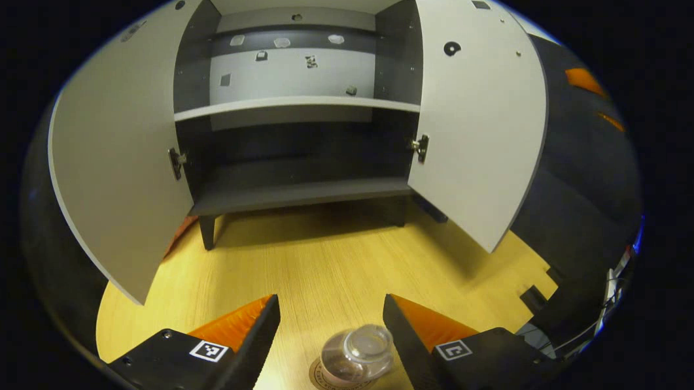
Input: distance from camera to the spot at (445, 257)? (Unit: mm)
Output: 390
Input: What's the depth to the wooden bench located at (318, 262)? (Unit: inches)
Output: 14.5
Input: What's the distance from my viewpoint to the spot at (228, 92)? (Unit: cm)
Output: 46.8
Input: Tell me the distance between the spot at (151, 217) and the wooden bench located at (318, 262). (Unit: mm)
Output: 297
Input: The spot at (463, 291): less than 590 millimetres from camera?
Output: yes
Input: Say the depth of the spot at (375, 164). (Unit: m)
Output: 0.520
